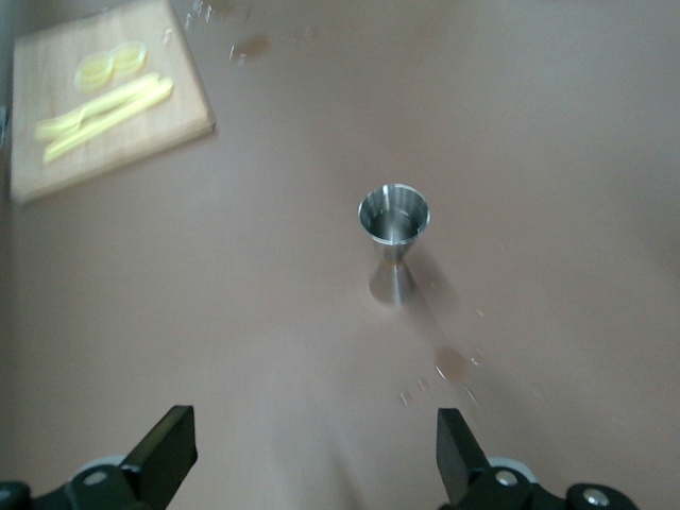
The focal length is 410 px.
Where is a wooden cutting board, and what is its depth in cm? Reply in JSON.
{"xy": [48, 55], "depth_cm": 61.1}
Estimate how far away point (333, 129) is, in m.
0.49
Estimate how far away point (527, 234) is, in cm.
38.7
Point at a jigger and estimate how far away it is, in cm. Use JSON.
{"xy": [393, 211], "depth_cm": 32.2}
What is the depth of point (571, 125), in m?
0.45
